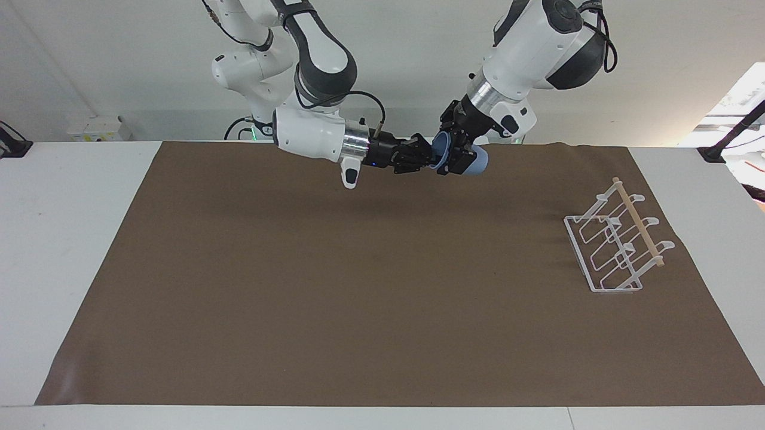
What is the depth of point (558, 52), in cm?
51.4
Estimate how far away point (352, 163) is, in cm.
71.3
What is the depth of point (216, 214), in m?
1.062
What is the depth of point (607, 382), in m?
0.818
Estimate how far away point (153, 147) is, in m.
1.214
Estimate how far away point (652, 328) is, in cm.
89.2
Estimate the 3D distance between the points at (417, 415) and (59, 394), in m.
0.762
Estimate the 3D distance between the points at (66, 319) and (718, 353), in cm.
154.6
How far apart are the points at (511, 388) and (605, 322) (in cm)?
30.5
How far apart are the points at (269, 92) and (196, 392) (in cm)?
87.6
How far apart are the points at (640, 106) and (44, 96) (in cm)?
295.9
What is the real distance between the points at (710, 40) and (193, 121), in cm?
248.8
